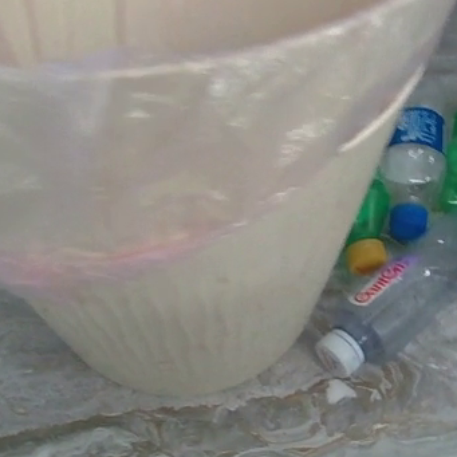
<question>If the camera pans steadily, which direction, left or right, keeps the red label at (397, 268) in view the longest?</question>
<answer>Right.</answer>
<question>Splitting the photo down the middle, which half would be wrong to throw away if the white cap at (341, 355) is needed, left or right?</question>
<answer>Right.</answer>
